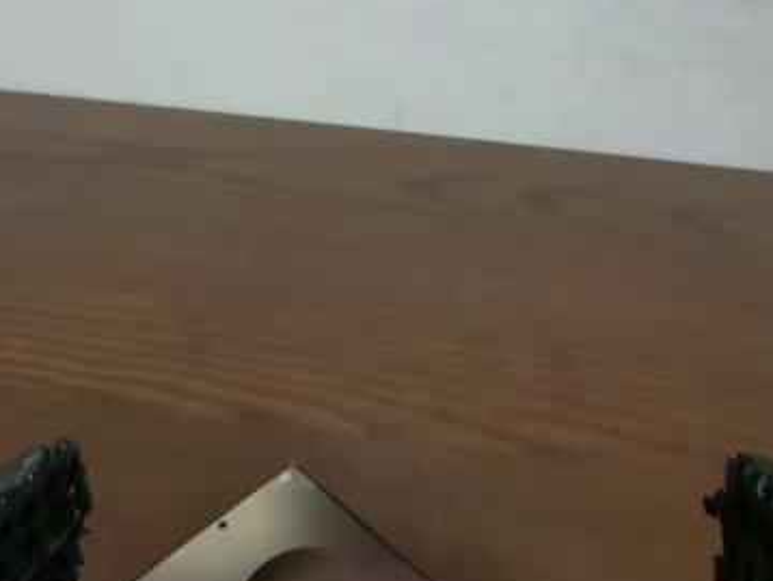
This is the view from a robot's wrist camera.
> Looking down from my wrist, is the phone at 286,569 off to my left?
yep
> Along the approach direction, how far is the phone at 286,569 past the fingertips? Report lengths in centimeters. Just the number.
10.2
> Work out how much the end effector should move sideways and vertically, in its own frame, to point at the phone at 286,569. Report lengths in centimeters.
left by 4.6; down by 14.2
